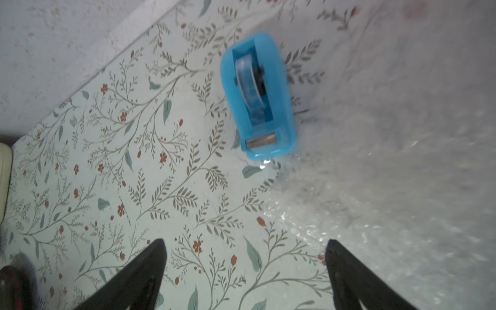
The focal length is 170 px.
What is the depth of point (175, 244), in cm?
21.5
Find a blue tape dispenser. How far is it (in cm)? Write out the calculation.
Location: (254, 76)
Opposite edges: (229, 106), (288, 89)
Span in the image = sqrt((288 - 229)^2 + (106 - 89)^2) = 61 px
Physical span: about 5.3 cm
Distance from the camera = focal length * physical span / span in the image = 170 * 5.3 / 61 = 14.8 cm
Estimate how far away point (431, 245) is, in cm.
12.5
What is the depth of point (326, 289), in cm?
14.9
